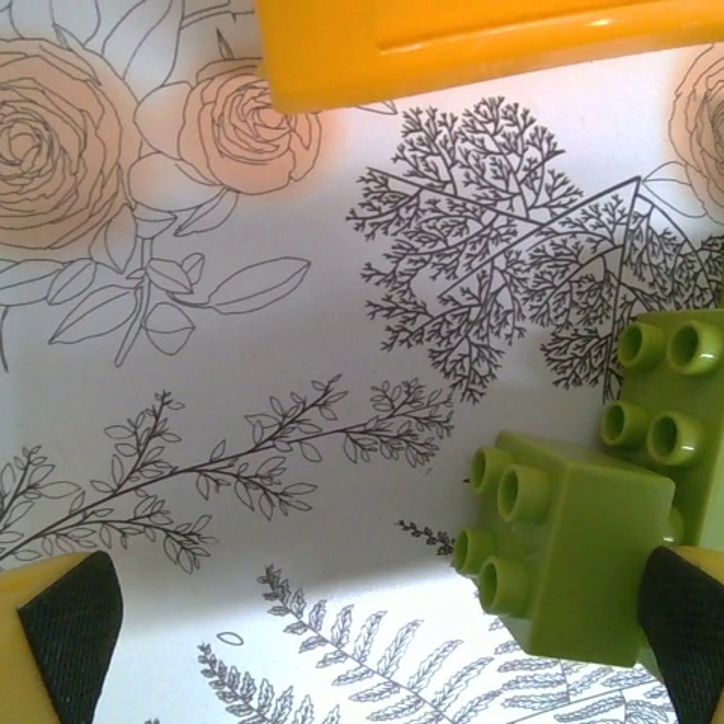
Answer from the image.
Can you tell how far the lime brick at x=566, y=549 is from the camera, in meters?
About 0.094m from the camera.
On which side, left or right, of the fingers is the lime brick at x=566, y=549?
Pretty sure it's right.
